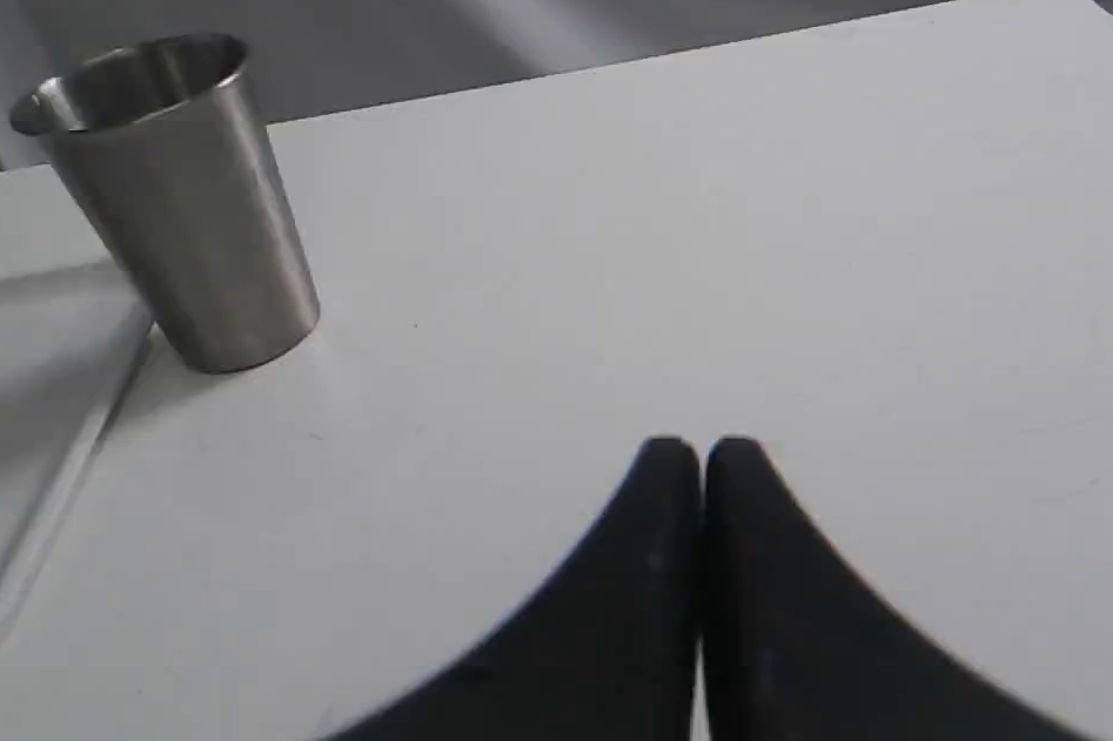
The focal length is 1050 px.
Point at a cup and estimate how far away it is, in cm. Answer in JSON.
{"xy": [149, 128], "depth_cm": 39.0}
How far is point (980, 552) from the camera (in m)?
0.327
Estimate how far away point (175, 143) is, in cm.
39.7
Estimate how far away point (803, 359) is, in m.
0.416
